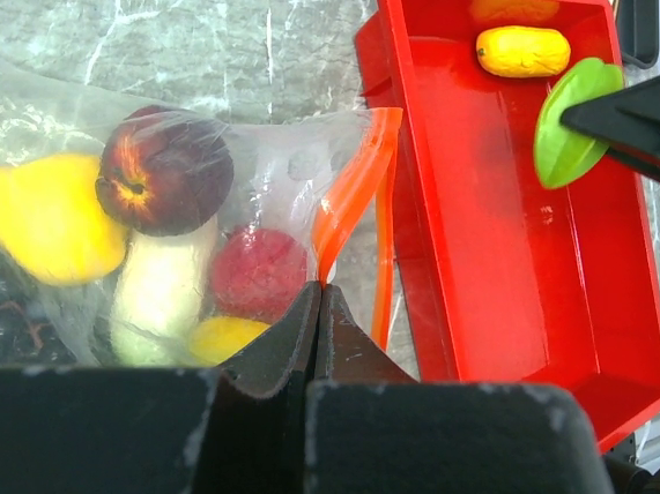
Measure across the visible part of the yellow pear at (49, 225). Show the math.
Physical size ~ 7.1 cm
Opposite edges: (37, 160), (61, 285)
Apparent size = sqrt((61 - 37)**2 + (285 - 160)**2) = 127 px
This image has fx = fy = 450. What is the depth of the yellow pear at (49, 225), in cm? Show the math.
Distance from the camera = focal length * physical size / apparent size = 450 * 7.1 / 127 = 25.2 cm
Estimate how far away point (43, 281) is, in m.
0.25
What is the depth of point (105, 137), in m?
0.30
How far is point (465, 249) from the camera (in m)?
0.45
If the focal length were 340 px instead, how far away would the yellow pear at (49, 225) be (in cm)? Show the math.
Distance from the camera = focal length * physical size / apparent size = 340 * 7.1 / 127 = 19.0 cm
